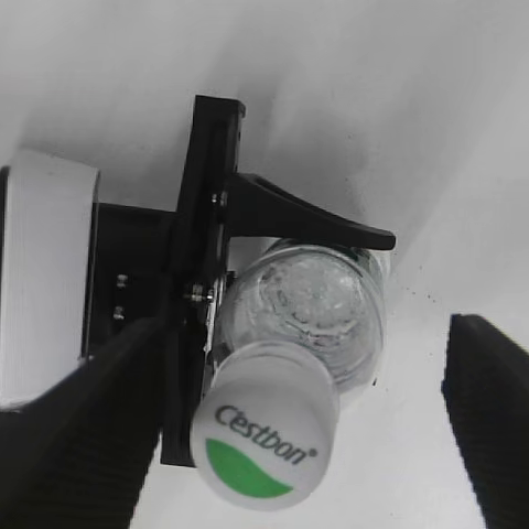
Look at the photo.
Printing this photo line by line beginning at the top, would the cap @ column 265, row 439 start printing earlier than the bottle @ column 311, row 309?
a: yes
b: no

b

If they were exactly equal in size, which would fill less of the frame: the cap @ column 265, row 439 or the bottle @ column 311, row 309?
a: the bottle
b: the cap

a

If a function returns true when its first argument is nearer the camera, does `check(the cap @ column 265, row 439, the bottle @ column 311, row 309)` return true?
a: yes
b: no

a

